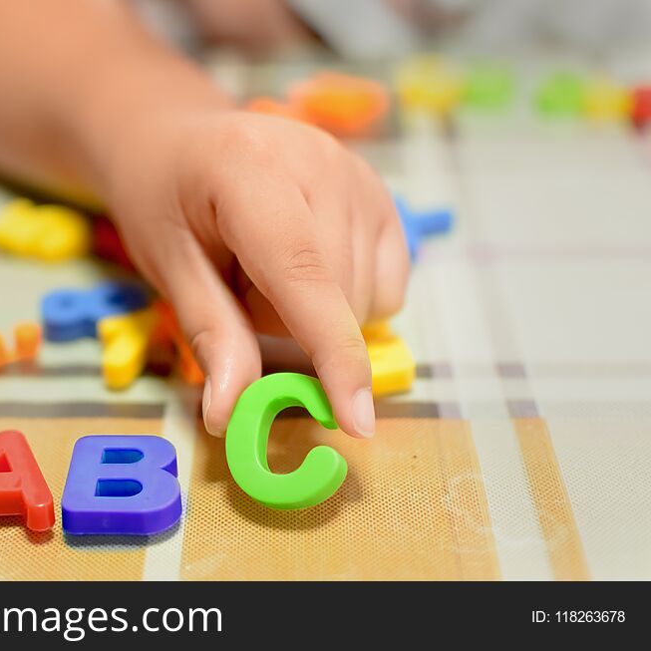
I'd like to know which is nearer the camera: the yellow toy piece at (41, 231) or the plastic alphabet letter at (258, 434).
the plastic alphabet letter

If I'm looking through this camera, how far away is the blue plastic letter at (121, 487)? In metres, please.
0.400 m

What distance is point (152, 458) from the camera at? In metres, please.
0.404 m

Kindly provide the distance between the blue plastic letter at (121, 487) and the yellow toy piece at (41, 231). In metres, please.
0.145 m

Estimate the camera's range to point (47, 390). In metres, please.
0.448 m

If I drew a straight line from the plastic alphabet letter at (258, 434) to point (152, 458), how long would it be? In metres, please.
0.029 m

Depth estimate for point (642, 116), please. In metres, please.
0.595 m

